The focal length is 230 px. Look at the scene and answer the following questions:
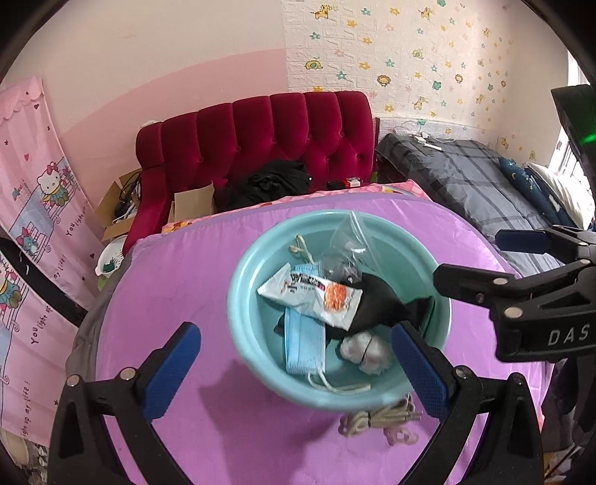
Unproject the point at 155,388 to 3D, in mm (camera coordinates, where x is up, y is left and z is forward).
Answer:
(-48, 51, 64)

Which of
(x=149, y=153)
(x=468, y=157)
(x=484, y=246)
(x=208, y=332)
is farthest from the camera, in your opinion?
(x=468, y=157)

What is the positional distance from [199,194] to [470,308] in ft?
3.603

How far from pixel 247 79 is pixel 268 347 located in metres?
1.192

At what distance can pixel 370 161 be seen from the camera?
1.164 metres

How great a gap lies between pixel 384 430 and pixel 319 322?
0.589ft

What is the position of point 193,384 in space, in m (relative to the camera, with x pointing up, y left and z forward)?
(-0.180, 0.144, 0.270)

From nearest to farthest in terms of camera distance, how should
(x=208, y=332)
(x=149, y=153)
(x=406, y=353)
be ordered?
1. (x=406, y=353)
2. (x=208, y=332)
3. (x=149, y=153)

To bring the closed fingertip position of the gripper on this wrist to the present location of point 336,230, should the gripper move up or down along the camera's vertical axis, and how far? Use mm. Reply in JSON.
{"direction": "up", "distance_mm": 77}

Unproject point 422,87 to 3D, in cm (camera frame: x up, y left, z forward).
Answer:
(110.7, -83.5, 99.7)

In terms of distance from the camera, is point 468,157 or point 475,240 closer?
point 475,240

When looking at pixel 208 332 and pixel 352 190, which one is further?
pixel 352 190

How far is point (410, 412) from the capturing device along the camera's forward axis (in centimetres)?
21.2

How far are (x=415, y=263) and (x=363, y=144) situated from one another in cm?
102.6

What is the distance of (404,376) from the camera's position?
7.63 inches

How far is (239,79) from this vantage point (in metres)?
0.868

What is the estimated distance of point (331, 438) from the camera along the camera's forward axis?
223 mm

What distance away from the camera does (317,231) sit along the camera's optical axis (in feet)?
1.123

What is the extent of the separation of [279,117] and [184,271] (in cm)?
90.6

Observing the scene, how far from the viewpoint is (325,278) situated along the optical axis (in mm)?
319

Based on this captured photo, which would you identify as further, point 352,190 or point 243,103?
point 243,103

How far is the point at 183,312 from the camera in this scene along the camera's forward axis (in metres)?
0.340

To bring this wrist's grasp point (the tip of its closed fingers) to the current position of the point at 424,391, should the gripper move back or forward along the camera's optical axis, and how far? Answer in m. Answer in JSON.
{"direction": "back", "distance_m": 0.060}

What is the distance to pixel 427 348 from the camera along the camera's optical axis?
0.080 metres

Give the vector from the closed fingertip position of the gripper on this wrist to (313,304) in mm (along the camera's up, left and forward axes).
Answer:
(-24, -25, 156)

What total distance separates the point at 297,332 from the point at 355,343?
0.243ft

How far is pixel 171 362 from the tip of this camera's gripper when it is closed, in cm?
7.3
